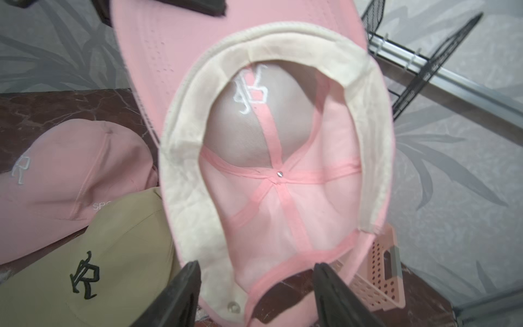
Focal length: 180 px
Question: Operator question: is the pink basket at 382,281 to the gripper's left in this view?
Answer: No

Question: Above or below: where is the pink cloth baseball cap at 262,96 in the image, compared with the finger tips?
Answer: Above

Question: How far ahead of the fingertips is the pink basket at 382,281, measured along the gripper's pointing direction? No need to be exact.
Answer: Roughly 7 inches

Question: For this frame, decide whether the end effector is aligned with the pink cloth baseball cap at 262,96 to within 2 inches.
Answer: No

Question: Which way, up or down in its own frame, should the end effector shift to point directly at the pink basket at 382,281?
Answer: Down

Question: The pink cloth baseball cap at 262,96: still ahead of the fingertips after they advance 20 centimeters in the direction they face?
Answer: No

